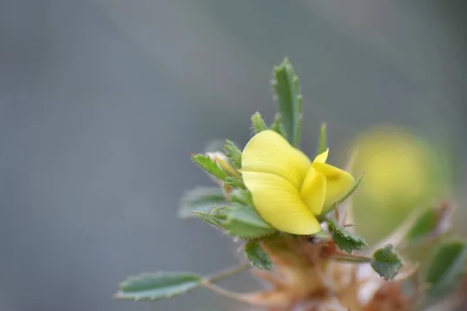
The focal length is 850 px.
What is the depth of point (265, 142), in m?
0.090
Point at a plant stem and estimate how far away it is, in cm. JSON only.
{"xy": [352, 258], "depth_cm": 9.7}
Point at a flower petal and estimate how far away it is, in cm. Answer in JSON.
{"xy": [280, 203], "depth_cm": 8.7}
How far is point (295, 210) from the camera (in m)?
0.088
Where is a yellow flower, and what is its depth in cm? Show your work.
Pixel: (290, 183)
Edge pixels: (243, 150), (325, 208)
Span in the image = sqrt((325 - 243)**2 + (208 - 150)**2) = 100 px
True span ~ 1.1 cm
Depth = focal length * true span / span in the image = 850 * 1.1 / 100 = 9.4 cm
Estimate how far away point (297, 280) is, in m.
0.107
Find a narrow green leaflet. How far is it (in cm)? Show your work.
Pixel: (288, 101)
Edge pixels: (282, 61), (295, 146)
Span in the image = sqrt((295 - 282)**2 + (146 - 61)**2) = 86 px
True span ~ 1.1 cm
Depth = focal length * true span / span in the image = 850 * 1.1 / 86 = 10.9 cm
